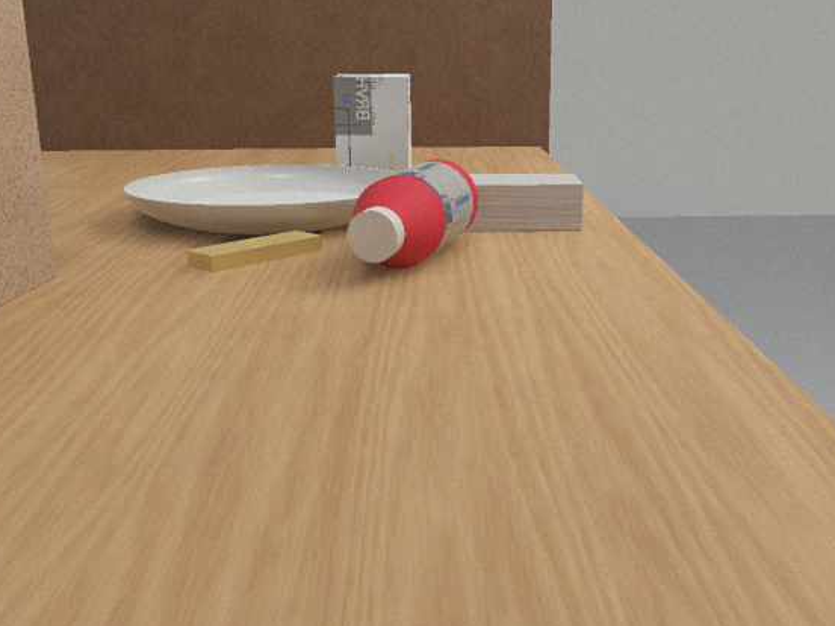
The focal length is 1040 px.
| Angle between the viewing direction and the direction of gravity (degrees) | 75 degrees |
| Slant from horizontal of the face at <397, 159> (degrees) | 90 degrees |
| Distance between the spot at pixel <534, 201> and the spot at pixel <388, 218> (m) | 0.19 meters |
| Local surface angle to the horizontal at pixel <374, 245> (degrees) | 90 degrees |
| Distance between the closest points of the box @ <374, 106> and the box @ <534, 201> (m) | 0.13 meters |
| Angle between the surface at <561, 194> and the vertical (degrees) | 0 degrees |
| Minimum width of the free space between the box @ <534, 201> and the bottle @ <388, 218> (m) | 0.03 meters |
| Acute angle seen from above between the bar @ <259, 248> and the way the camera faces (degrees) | 45 degrees |
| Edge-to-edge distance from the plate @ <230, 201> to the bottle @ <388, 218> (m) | 0.03 meters |
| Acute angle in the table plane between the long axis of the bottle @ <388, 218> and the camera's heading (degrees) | 18 degrees |
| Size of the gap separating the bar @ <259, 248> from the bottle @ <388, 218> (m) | 0.04 meters |
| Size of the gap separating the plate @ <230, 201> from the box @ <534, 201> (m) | 0.04 meters |
